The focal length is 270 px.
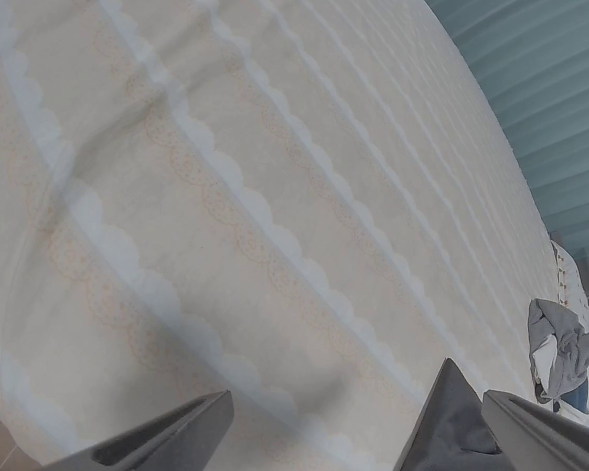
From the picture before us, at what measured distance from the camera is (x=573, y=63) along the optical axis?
2.487ft

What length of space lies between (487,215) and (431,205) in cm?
23.0

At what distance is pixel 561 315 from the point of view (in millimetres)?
414

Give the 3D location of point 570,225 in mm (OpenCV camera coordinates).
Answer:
(1630, -109, 1116)

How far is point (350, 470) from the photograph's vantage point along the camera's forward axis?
0.141 m

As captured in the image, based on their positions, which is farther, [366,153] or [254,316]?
[366,153]

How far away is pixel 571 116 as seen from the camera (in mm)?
878

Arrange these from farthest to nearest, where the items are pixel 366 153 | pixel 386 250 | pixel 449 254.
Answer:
pixel 449 254 > pixel 366 153 > pixel 386 250

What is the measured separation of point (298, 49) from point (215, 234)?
0.208 meters

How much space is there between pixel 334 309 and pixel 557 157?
5.491 feet

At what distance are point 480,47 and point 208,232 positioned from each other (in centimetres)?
163.5

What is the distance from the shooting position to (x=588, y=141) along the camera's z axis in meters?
0.861

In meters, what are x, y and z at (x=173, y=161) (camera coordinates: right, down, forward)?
(-0.068, -0.042, 0.151)

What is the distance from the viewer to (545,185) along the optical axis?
113.5 cm

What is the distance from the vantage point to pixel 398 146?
29.4 centimetres

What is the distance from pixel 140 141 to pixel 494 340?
1.501 ft

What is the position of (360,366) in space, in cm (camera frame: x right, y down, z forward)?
(4.4, 9.3, 17.5)

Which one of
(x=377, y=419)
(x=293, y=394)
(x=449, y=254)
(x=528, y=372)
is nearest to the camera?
(x=293, y=394)

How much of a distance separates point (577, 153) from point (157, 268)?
5.874ft

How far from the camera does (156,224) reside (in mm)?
136

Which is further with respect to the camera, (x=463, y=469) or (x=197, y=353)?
(x=463, y=469)

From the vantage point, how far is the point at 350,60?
0.971 ft
